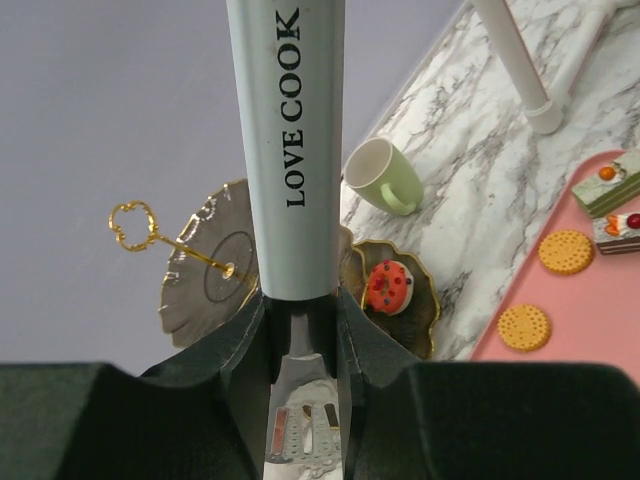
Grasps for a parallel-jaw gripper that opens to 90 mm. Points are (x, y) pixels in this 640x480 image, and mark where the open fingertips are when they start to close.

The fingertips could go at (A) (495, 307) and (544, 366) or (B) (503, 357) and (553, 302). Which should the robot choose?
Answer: B

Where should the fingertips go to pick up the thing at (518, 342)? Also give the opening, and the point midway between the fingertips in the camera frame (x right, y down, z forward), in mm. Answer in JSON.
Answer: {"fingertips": [[501, 352], [551, 304]], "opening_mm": 70, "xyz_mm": [207, 86, 397]}

